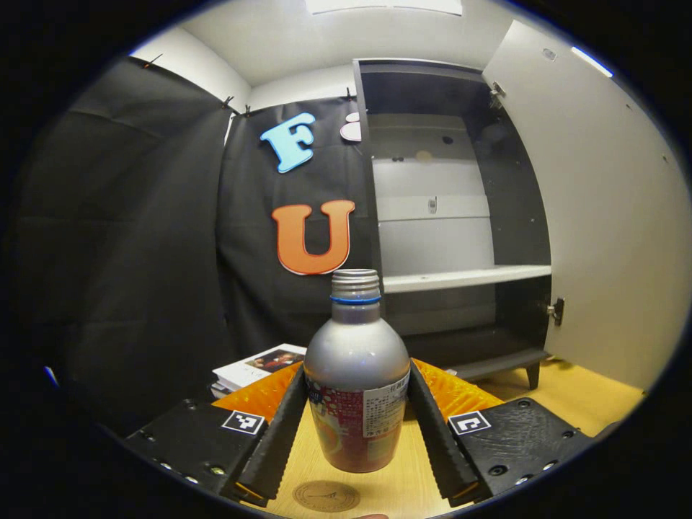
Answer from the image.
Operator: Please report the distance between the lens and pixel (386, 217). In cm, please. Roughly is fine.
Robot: Pixel (386, 217) sits about 60 centimetres away.
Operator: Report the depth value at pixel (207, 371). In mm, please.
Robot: It's 658 millimetres away.
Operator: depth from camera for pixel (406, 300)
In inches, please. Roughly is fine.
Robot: 23 inches from the camera.
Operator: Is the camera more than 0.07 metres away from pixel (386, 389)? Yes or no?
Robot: Yes.
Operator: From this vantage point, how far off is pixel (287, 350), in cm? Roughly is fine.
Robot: Estimated at 56 centimetres.
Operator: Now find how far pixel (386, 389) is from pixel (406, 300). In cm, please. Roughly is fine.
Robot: About 50 centimetres.
